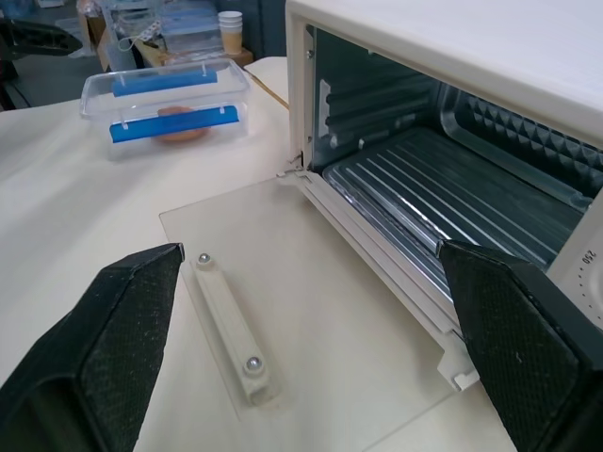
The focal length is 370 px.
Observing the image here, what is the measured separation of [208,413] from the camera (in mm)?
228

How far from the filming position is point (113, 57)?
4.196 feet

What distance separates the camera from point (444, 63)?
19.7cm

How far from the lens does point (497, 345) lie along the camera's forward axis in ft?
0.242

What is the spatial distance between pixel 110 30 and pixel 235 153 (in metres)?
1.108

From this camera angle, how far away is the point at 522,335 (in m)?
0.067

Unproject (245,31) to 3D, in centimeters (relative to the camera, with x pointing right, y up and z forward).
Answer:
(-13.0, 49.5, 94.3)

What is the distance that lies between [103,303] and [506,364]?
76 millimetres

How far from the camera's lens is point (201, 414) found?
228mm

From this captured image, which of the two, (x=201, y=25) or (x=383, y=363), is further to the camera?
(x=201, y=25)

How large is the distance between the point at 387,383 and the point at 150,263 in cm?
20.6

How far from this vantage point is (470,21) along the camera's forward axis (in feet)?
0.746

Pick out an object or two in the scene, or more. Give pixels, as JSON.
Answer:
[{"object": "wire rack", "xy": [443, 201]}]

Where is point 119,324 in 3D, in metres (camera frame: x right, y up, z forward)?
(-0.031, -0.018, 0.065)

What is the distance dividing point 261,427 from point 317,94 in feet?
0.854

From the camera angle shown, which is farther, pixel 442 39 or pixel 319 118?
pixel 319 118

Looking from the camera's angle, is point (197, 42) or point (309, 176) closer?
point (309, 176)

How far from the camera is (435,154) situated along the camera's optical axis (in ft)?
1.217
